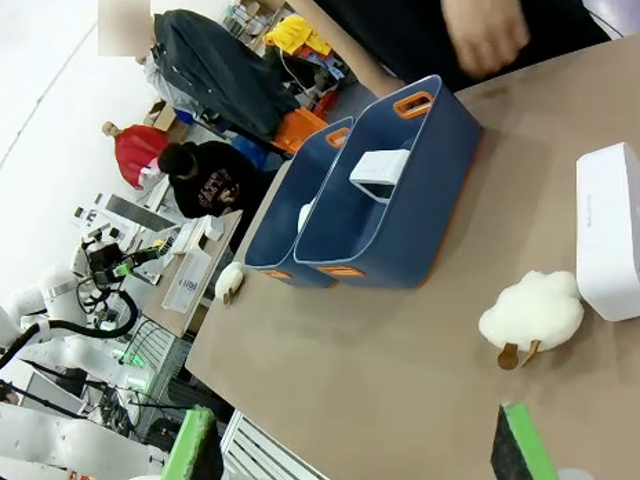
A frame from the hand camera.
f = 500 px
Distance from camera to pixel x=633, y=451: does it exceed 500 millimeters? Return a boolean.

False

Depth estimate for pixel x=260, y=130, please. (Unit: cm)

~211.1 centimeters.

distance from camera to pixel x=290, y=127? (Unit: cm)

~216.0 centimeters.

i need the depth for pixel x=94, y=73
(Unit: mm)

~4286 millimeters.

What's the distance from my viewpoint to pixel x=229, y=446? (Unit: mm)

~1101 millimeters.

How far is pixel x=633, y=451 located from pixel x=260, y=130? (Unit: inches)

~78.5 inches.

